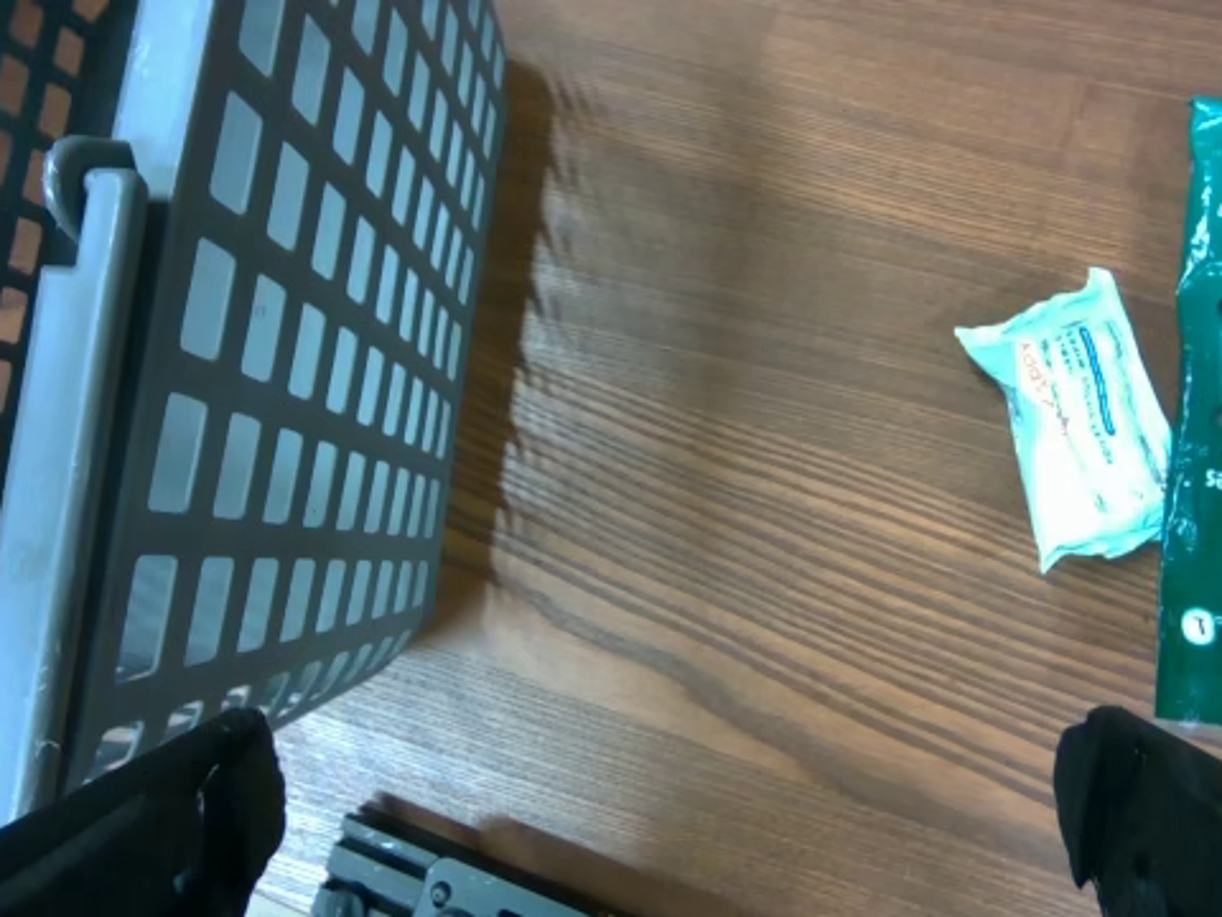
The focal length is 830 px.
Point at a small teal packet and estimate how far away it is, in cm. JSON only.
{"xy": [1062, 360], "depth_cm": 36.2}
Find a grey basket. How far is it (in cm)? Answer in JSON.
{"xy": [217, 531], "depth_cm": 20.4}
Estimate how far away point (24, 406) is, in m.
0.161
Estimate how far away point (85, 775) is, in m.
0.166
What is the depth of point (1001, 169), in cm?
41.8
